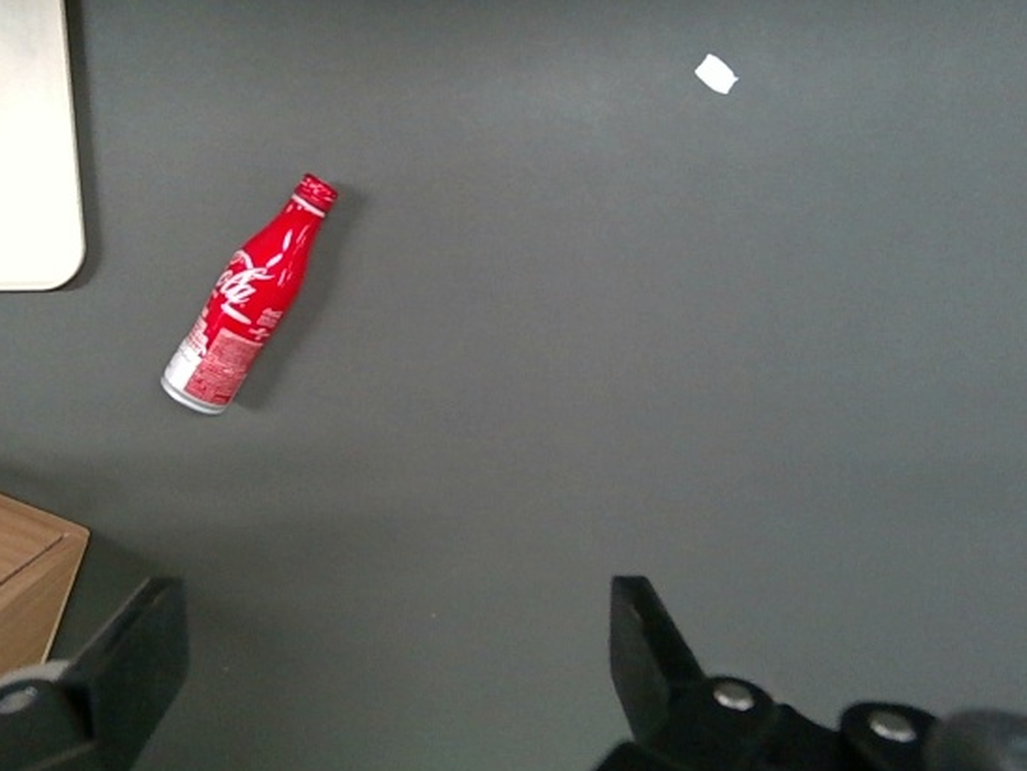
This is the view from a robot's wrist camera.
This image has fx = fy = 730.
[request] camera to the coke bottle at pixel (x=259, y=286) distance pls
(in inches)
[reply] 19.8 in.
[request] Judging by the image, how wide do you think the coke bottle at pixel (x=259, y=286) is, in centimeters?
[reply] About 5.2 cm.
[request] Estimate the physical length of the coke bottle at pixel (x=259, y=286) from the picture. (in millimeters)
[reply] I make the coke bottle at pixel (x=259, y=286) about 185 mm.
